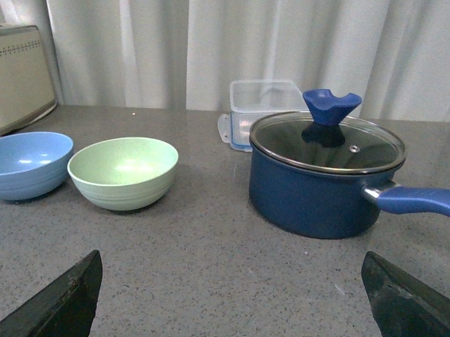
[INFO] fingertips to the pot handle at [394, 198] along approach axis: 16.0 centimetres.
[INFO] fingers to the green bowl at [122, 174] forward along the gripper's axis: 31.7 centimetres.
[INFO] fingertips to the blue bowl at [29, 172]: 34.2 centimetres.
[INFO] the green bowl at [122, 174] left/right from fingers: Left: 11.7 centimetres.
[INFO] the pot handle at [394, 198] left/right of gripper: Right.
